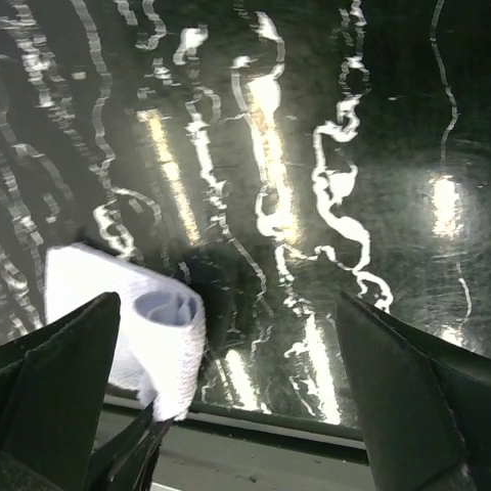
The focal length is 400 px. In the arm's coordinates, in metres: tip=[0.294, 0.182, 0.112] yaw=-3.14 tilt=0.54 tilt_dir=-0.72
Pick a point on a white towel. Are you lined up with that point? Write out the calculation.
White towel: at (160, 347)
Going straight down, the gripper lands at: (301, 201)
Gap right in the picture: about -0.084 m
Gap up in the picture: about -0.112 m
Picture right, in the arm's axes = (cos(yaw), sin(yaw)) = (cos(-3.14), sin(-3.14)) = (-1.000, -0.002)
Picture up, in the arm's axes = (-sin(yaw), cos(yaw)) = (0.002, -1.000)
Move = gap right * picture right + gap up * picture up = -0.084 * (-1.000, -0.002) + (-0.112) * (0.002, -1.000) = (0.084, 0.112) m
New position = tip + move = (0.294, 0.182) + (0.084, 0.112) = (0.378, 0.294) m
Length of the move = sqrt(0.084^2 + 0.112^2) = 0.140 m
Lined up (within 0.02 m)? 0.140 >= 0.02, so no
